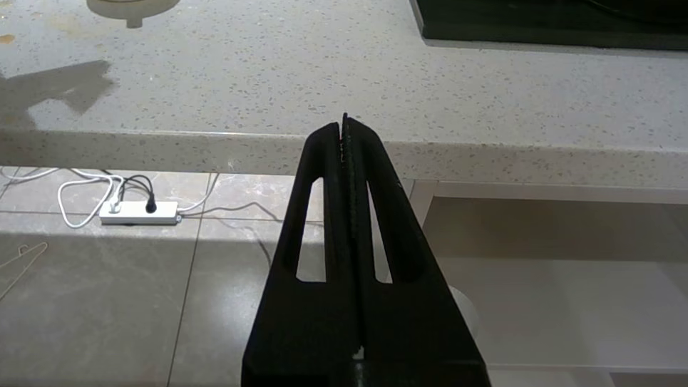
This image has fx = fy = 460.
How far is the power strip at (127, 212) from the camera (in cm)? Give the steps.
Actual size ~ 22.1 cm
Edge pixels: (99, 212), (177, 212)
Apparent size = 177 - 99 = 78 px
Distance = focal length * actual size / apparent size = 460 * 22.1 / 78 = 130.3 cm
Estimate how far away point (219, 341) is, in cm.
107.9
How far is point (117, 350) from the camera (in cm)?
105.4
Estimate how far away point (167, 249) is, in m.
1.227
